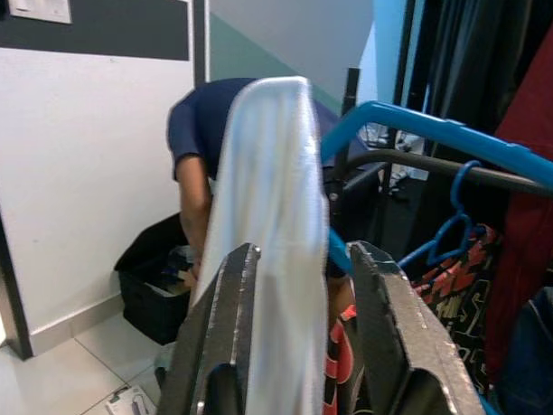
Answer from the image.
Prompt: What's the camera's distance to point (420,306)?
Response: 7.9 cm.

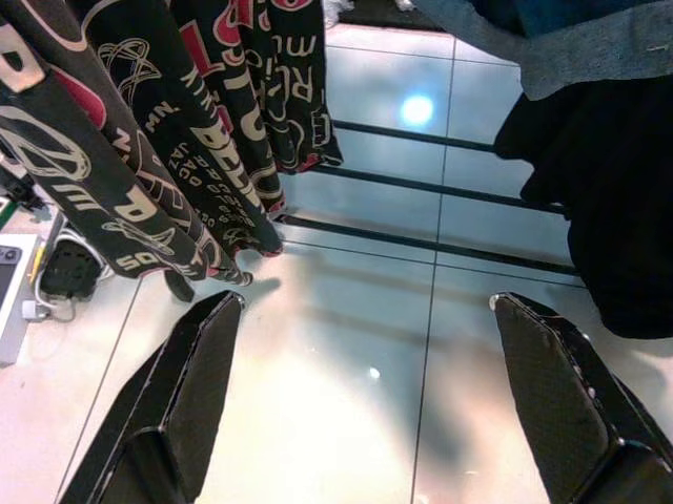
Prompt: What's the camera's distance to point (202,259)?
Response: 41.9 cm.

